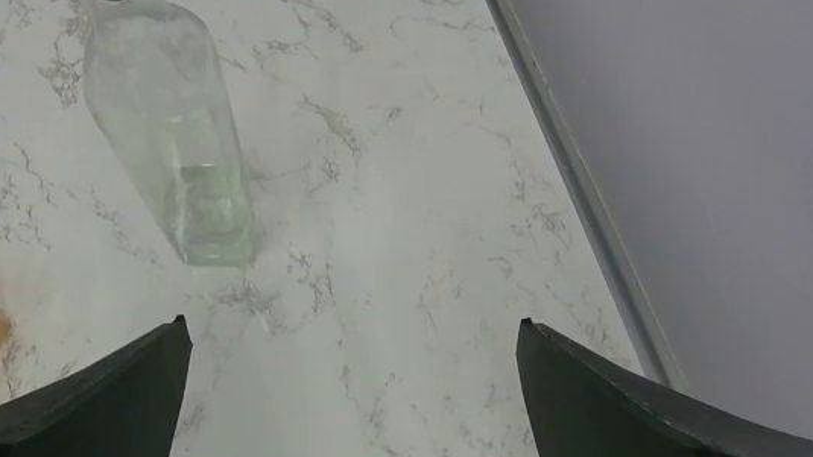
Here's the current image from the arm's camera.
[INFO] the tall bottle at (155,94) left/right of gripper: left
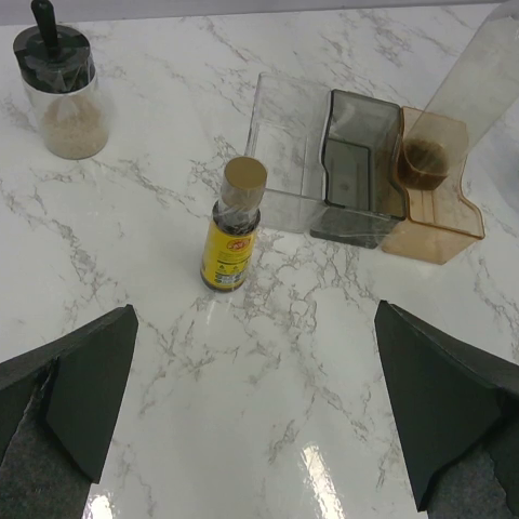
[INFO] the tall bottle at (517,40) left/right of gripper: right
